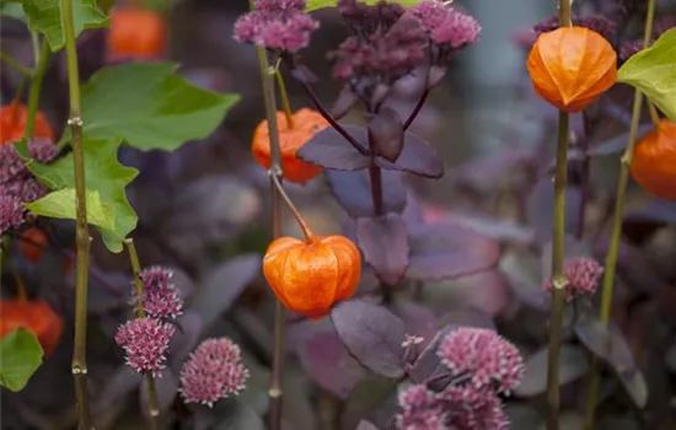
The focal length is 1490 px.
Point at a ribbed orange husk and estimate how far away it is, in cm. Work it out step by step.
Location: (312, 272)
Endpoints: (263, 273), (360, 270)
Span in pixels = √((360 - 263)² + (273 - 270)²) = 97 px
True span ≈ 4.6 cm
Depth = focal length × true span / span in pixels = 1490 × 4.6 / 97 = 70.7 cm
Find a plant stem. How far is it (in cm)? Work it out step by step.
Location: (275, 203)
Endpoints: (250, 0), (279, 428)
Span in pixels = √((279 - 250)² + (428 - 0)²) = 429 px
True span ≈ 22.2 cm
Depth = focal length × true span / span in pixels = 1490 × 22.2 / 429 = 77.1 cm
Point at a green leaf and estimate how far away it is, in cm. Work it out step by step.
Location: (150, 107)
Endpoints: (82, 101), (226, 112)
Span in pixels = √((226 - 82)² + (112 - 101)²) = 144 px
True span ≈ 8.2 cm
Depth = focal length × true span / span in pixels = 1490 × 8.2 / 144 = 84.8 cm
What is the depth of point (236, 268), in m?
0.91
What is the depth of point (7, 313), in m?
0.82
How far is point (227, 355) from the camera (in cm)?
74.0
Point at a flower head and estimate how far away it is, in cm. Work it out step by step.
Location: (381, 53)
Endpoints: (333, 68), (427, 39)
Span in pixels = √((427 - 333)² + (68 - 39)²) = 98 px
True span ≈ 4.5 cm
Depth = focal length × true span / span in pixels = 1490 × 4.5 / 98 = 68.4 cm
